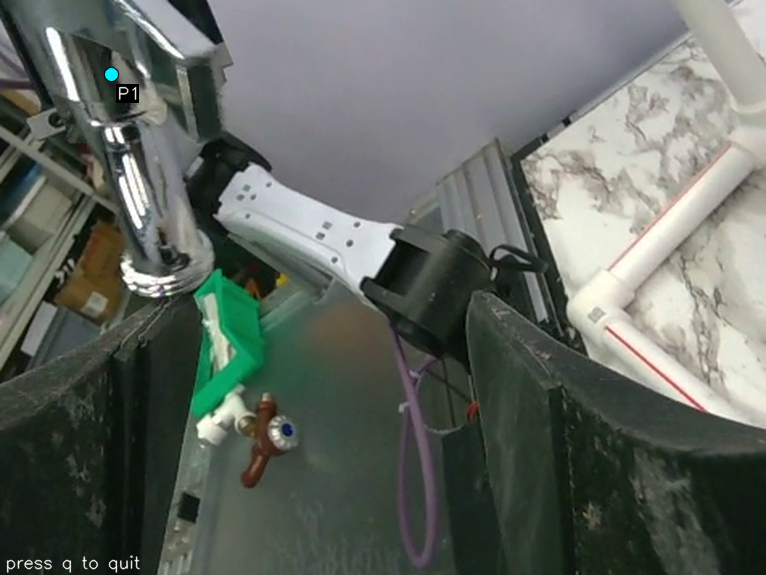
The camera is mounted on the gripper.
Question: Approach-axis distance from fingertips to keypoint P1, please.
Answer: 1.8 cm.

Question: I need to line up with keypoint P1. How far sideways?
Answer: 4.1 cm left.

